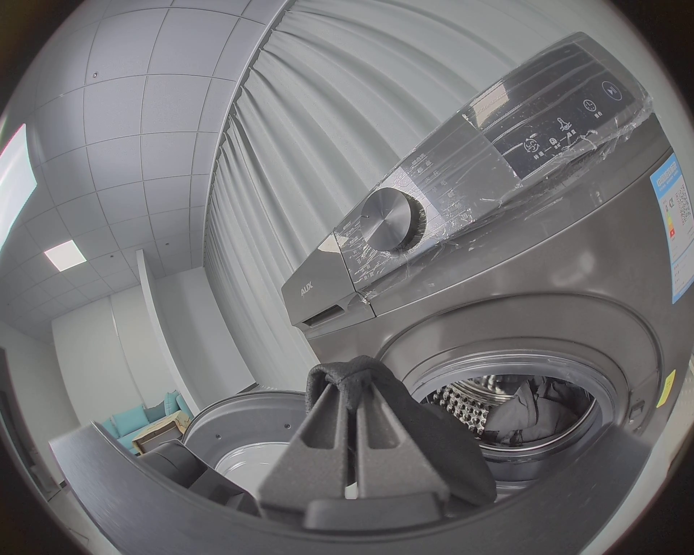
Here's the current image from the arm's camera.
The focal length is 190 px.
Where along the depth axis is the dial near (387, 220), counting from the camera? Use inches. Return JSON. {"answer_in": 6.6}
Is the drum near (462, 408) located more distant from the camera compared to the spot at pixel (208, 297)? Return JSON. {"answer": false}
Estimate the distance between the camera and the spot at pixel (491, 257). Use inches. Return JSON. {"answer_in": 5.1}
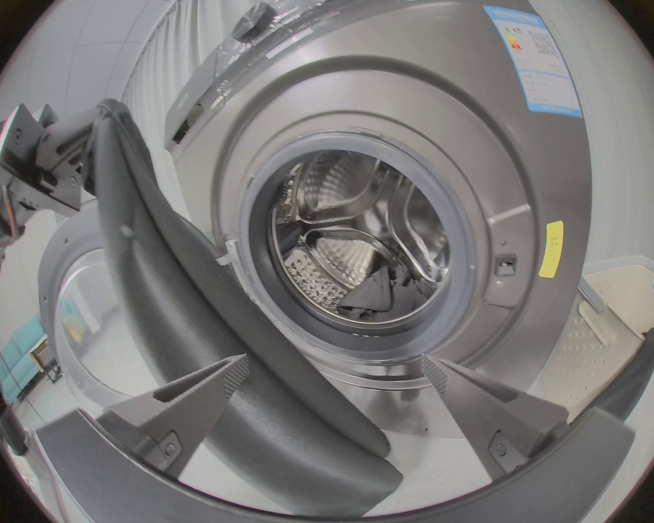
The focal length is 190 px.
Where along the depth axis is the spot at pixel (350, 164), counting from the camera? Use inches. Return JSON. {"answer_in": 18.1}
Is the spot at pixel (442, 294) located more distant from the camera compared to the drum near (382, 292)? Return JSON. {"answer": false}
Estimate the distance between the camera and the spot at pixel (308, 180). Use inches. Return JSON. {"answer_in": 21.1}
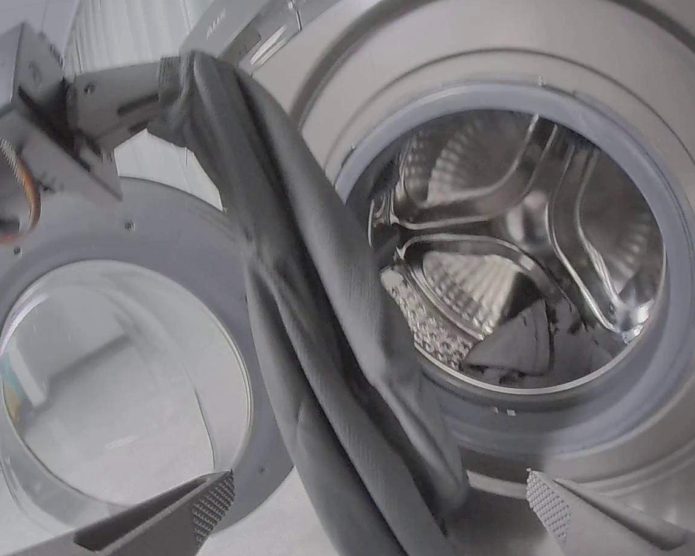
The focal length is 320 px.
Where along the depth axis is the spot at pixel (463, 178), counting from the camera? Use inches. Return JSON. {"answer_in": 19.6}
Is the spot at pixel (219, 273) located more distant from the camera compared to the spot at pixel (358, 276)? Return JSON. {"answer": true}
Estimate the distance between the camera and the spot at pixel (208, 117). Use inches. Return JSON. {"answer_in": 4.9}
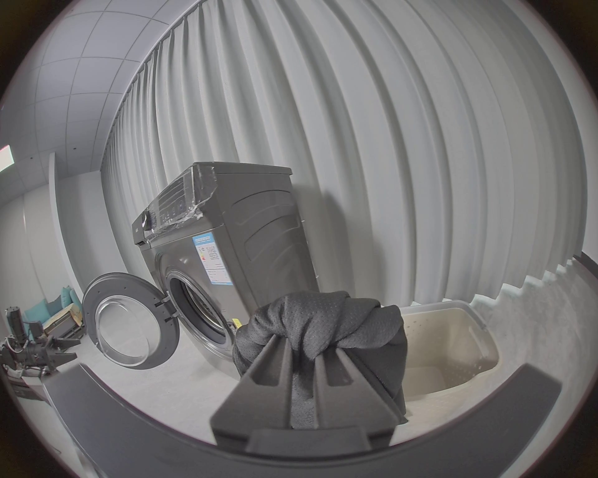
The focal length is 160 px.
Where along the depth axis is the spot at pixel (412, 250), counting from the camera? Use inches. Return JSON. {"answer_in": 25.8}
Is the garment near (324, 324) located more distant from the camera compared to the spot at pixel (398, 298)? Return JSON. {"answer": false}
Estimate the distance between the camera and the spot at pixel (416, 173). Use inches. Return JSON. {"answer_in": 21.9}
